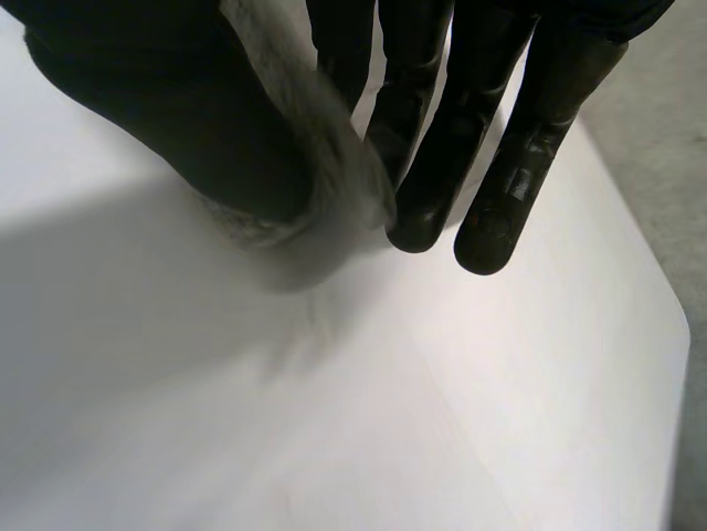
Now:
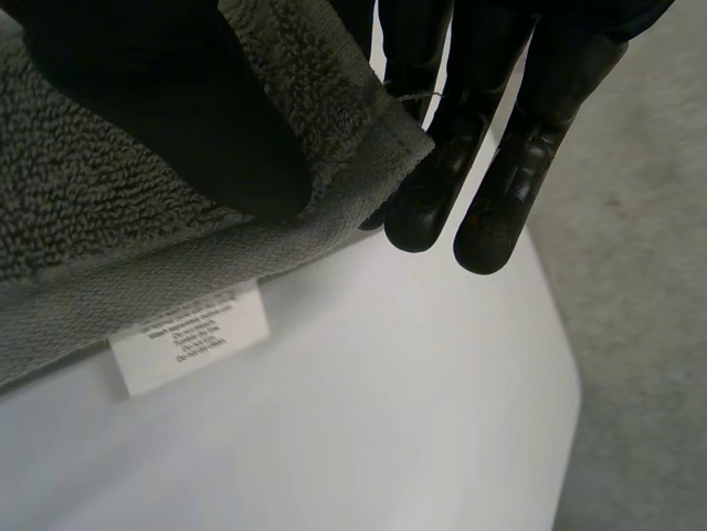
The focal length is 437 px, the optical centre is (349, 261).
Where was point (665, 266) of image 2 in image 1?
out of view
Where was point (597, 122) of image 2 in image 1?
[671, 66]
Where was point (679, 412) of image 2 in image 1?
out of view
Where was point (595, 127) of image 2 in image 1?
[671, 71]
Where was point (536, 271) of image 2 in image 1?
[626, 216]
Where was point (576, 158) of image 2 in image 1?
[653, 104]
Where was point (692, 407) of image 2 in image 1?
out of view
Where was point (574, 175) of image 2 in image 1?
[654, 120]
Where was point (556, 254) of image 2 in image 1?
[644, 199]
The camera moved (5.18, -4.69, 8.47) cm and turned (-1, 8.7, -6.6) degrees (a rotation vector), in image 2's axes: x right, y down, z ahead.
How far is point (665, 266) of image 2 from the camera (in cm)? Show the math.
Match in image 1: out of view, so can't triangulate
Depth ≈ 52.4 cm
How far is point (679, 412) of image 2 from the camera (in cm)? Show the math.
Match in image 1: out of view, so can't triangulate
Depth ≈ 56.4 cm
